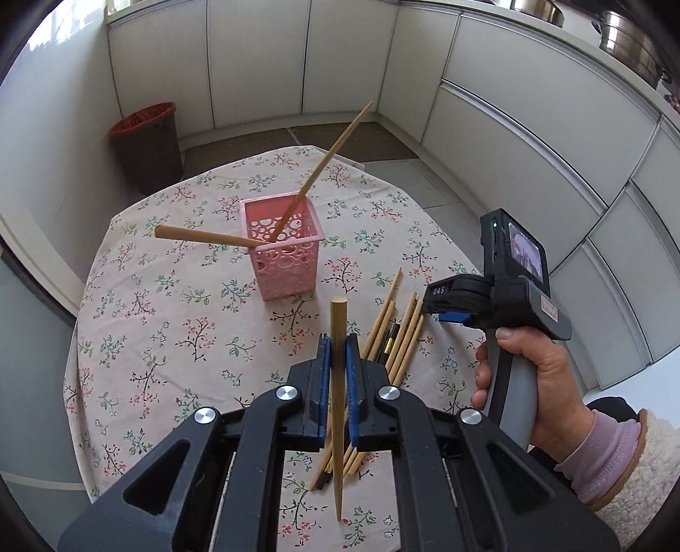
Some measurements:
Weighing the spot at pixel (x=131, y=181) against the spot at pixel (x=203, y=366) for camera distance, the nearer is the spot at pixel (x=203, y=366).
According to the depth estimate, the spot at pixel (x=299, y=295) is 32.3 cm from the camera.
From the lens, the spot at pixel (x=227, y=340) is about 27.6 cm away.
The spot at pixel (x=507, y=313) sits 15.3 cm from the camera.
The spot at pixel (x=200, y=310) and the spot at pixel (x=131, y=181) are 90.9 cm apart.
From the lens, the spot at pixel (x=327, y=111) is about 110.2 cm away.
